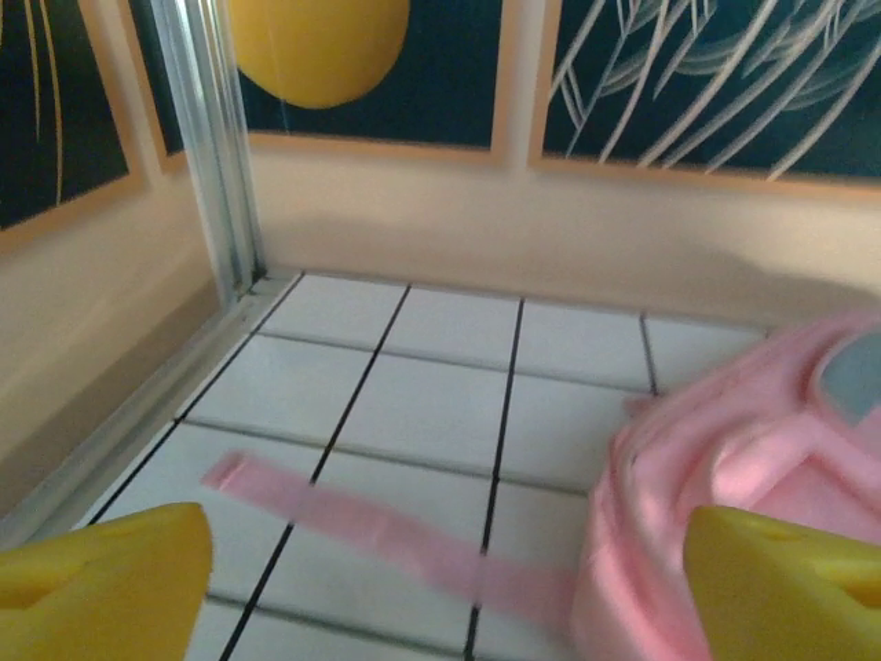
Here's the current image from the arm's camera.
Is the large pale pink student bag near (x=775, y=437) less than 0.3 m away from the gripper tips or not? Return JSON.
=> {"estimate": true}
